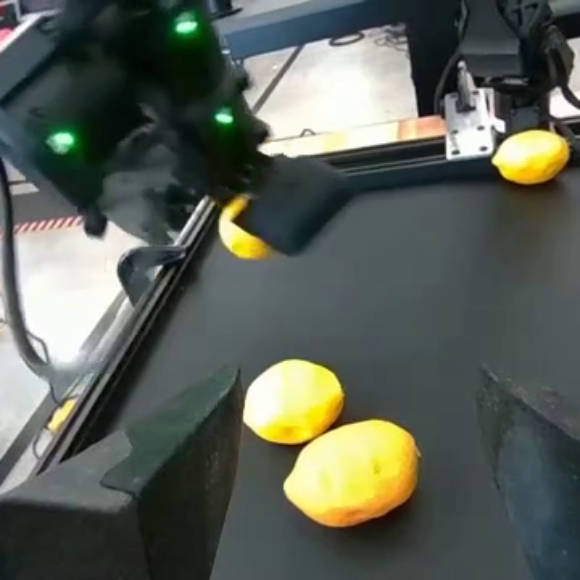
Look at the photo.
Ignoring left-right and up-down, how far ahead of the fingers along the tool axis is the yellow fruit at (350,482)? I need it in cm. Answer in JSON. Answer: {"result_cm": 13.3}
